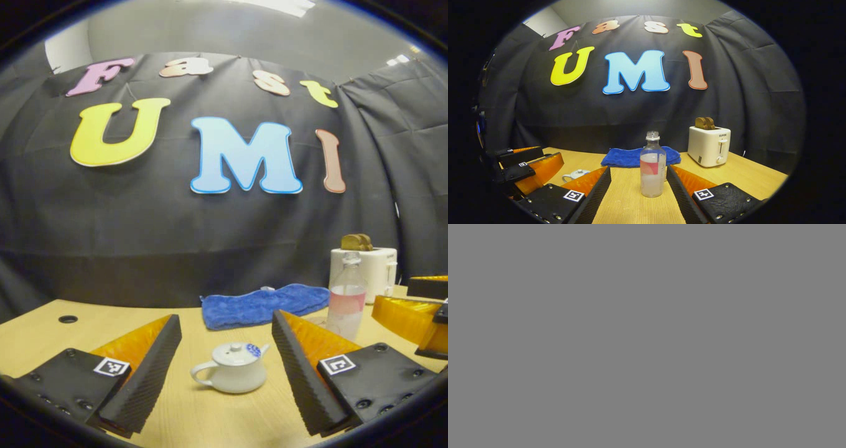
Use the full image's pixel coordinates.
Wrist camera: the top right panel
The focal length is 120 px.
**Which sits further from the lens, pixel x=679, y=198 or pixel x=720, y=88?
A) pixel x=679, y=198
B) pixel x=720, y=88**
B) pixel x=720, y=88

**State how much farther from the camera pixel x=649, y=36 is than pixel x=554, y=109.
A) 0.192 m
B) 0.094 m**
B) 0.094 m

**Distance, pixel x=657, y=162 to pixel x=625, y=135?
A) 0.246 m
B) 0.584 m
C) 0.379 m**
C) 0.379 m

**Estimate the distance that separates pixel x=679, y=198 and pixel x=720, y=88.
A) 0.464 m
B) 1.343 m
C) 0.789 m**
C) 0.789 m

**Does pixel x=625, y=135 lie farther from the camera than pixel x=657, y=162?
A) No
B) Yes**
B) Yes

